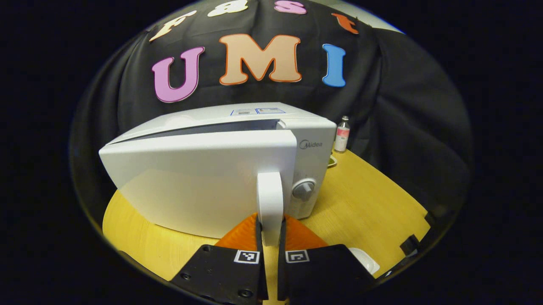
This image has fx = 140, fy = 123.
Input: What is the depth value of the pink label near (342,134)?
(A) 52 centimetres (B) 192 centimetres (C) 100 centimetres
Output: A
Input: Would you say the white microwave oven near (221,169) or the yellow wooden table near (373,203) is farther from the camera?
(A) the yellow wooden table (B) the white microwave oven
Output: A
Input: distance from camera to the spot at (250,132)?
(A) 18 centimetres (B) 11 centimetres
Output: B
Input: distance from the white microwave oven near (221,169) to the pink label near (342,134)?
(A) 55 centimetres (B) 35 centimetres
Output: A
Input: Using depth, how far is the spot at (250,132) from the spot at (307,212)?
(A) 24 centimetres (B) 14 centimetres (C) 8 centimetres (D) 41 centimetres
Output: A
